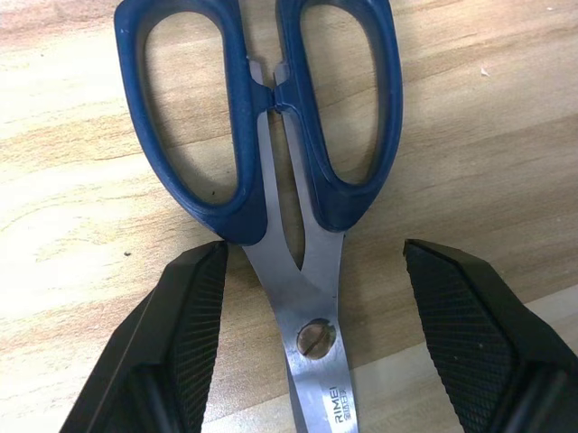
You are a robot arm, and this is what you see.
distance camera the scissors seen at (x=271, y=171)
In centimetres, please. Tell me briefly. The range from the camera to the scissors seen at (x=271, y=171) is 10.3 cm.
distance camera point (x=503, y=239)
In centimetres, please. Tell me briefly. The range from the camera to point (x=503, y=239) is 12.2 cm.
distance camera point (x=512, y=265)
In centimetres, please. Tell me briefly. The range from the camera to point (x=512, y=265) is 12.3 cm.
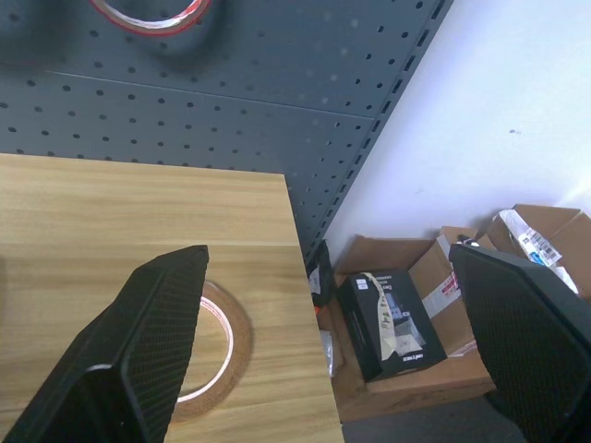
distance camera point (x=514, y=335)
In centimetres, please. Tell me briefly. The range from the camera to point (x=514, y=335) is 7.4 cm.
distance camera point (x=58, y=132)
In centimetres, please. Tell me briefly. The range from the camera to point (x=58, y=132) is 32.4 cm.
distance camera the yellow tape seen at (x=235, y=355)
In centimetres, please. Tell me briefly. The range from the camera to the yellow tape seen at (x=235, y=355) is 26.2 cm.
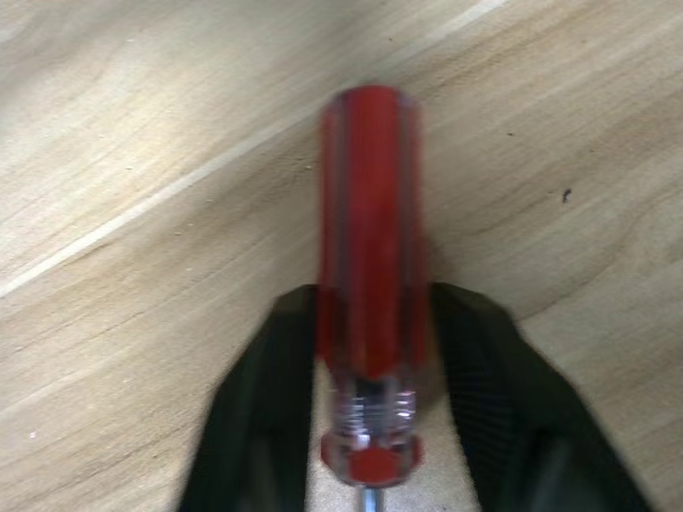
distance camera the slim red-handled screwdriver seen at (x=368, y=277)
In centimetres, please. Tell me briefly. The range from the camera to the slim red-handled screwdriver seen at (x=368, y=277) is 9.4 cm.
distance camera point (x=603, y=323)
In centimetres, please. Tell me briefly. The range from the camera to point (x=603, y=323) is 10.2 cm.
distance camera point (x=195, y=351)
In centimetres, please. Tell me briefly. The range from the camera to point (x=195, y=351) is 11.8 cm.
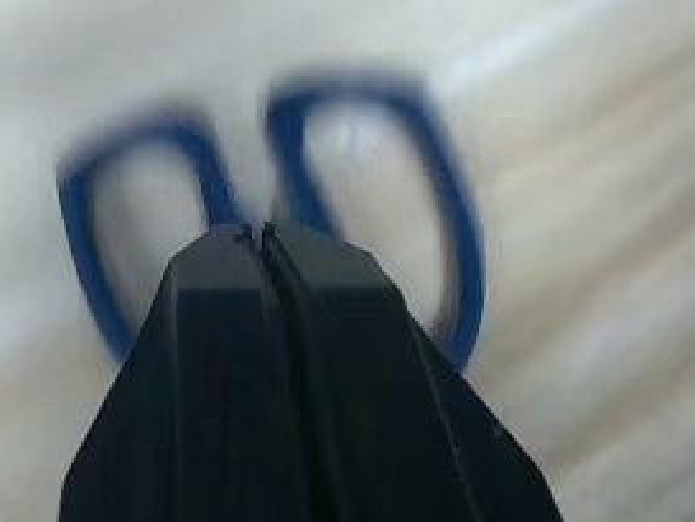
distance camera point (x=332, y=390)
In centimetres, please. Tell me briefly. The range from the camera to point (x=332, y=390) is 7.2 cm.
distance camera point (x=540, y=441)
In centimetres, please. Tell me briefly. The range from the camera to point (x=540, y=441) is 20.4 cm.
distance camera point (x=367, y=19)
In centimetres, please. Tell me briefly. The range from the camera to point (x=367, y=19) is 24.4 cm.
